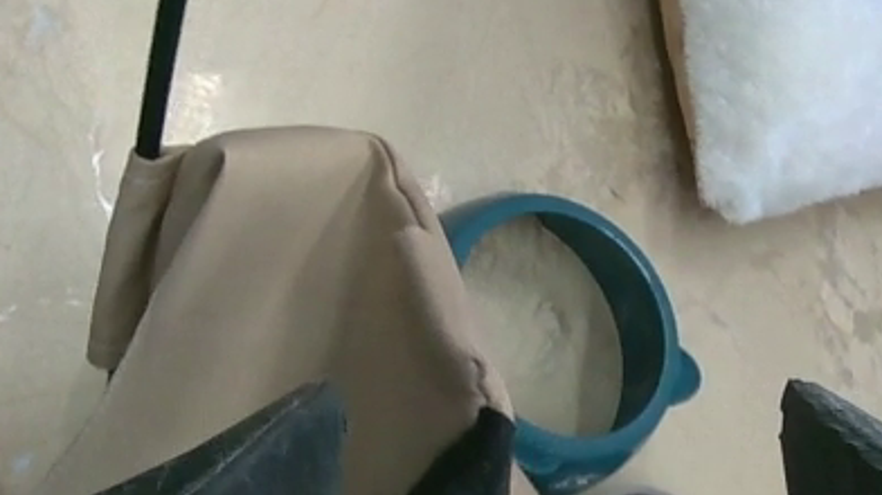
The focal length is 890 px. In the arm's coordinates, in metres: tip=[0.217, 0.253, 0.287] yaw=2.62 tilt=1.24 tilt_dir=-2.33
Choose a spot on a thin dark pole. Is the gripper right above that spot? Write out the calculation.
Thin dark pole: pixel (149, 124)
Where the gripper would land: (391, 444)
Offset right in the picture ~ -0.056 m
Offset up in the picture ~ 0.077 m
Picture right, in the arm's axes = (cos(yaw), sin(yaw)) = (cos(2.62), sin(2.62)) = (-0.867, 0.498)
Picture up, in the arm's axes = (-sin(yaw), cos(yaw)) = (-0.498, -0.867)
Move = offset right * picture right + offset up * picture up = -0.056 * (-0.867, 0.498) + 0.077 * (-0.498, -0.867) = (0.010, -0.095) m
New position = tip + move = (0.217, 0.253) + (0.010, -0.095) = (0.227, 0.158) m
Distance to move = sqrt(0.010**2 + (-0.095)**2) = 0.096 m
Lined up (within 0.02 m)? 0.096 >= 0.02, so no
